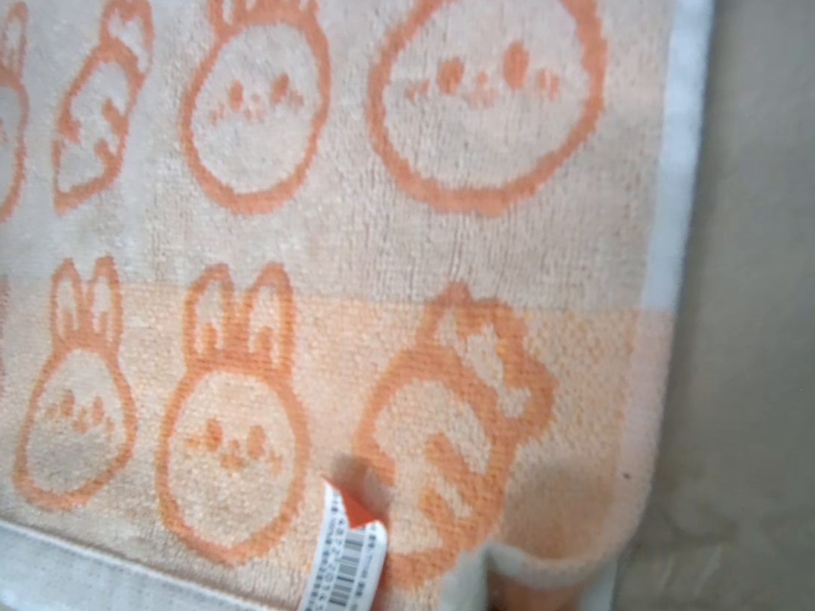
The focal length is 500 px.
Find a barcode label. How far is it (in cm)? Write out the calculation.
Location: (338, 586)
Edge pixels: (310, 577), (375, 593)
Apparent size = √((375 − 310)² + (593 − 577)²) = 67 px
Physical size ≈ 1.5 cm
Depth = focal length × physical size ÷ apparent size = 500 × 1.5 ÷ 67 = 11.2 cm
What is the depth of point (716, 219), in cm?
8.8
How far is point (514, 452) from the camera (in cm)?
10.0
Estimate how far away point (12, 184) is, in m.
0.161
